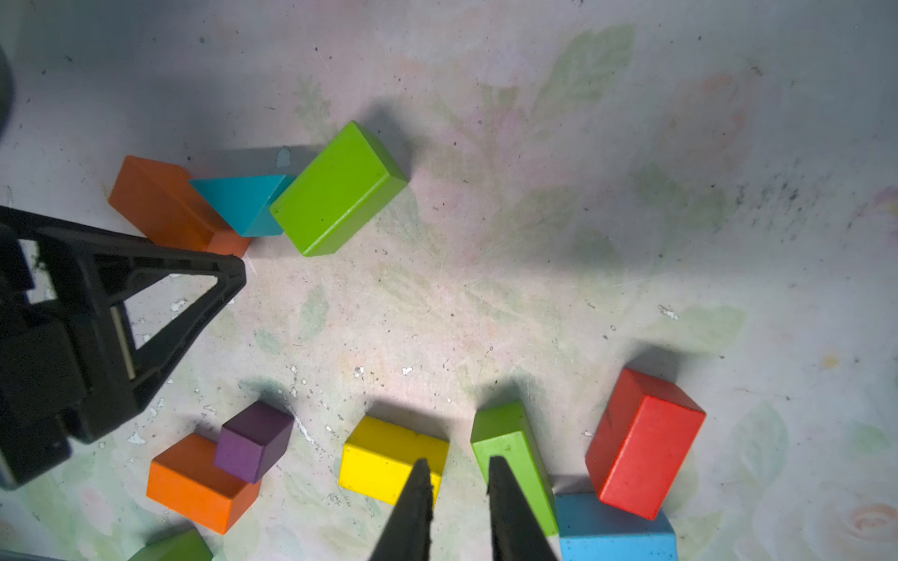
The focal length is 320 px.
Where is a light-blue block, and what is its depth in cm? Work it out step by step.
Pixel: (613, 528)
Edges: (559, 527), (671, 527)
Span in the image = 671 - 559 = 112 px
True span ~ 5.7 cm
Depth = focal length * true span / span in the image = 320 * 5.7 / 112 = 16.3 cm
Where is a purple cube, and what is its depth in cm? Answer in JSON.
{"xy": [253, 442], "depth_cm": 18.9}
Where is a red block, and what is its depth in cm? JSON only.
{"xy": [642, 442], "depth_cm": 15.3}
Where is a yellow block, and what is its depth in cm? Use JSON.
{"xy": [383, 462], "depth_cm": 17.8}
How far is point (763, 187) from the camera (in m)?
0.152
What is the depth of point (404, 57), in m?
0.164
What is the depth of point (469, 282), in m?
0.181
